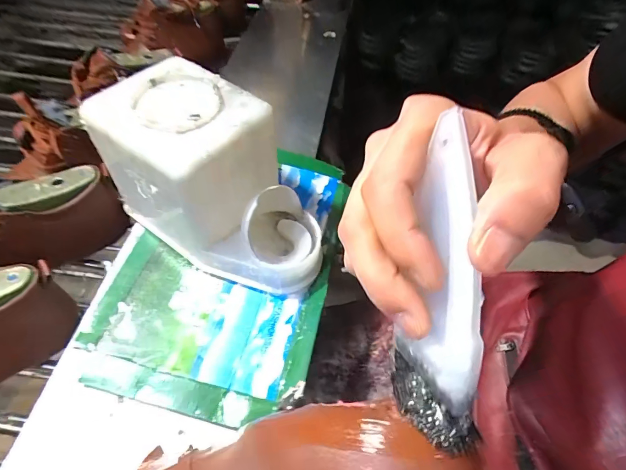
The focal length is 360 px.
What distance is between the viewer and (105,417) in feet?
1.133

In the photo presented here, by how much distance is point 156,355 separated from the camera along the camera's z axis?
37.7 cm

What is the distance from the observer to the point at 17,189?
407 mm

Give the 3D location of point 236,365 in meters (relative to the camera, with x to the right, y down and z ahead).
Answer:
(-0.079, 0.134, 0.375)

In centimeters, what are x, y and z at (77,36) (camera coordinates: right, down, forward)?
(-71.3, -60.2, 110.4)

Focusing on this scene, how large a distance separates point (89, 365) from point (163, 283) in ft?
0.348

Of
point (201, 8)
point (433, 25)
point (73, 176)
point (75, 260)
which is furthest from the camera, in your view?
point (433, 25)

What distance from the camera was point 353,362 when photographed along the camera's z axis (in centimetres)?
48.8

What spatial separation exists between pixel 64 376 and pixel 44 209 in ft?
0.606

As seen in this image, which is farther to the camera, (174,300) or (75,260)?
(75,260)

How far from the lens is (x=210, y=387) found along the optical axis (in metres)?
0.359

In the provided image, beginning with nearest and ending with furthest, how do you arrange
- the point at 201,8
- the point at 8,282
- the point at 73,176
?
1. the point at 8,282
2. the point at 73,176
3. the point at 201,8

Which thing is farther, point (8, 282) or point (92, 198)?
point (92, 198)

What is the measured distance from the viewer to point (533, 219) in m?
0.131

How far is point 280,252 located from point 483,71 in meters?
0.927

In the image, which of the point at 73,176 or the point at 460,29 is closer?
the point at 73,176

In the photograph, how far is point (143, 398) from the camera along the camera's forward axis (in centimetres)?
35.2

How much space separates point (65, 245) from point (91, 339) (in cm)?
15.0

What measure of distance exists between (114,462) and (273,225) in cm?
28.0

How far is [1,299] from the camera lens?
1.148 feet

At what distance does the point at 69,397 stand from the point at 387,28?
1029mm

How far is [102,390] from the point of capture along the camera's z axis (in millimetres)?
353

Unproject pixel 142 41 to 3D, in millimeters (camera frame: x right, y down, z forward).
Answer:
(-342, -390, 733)
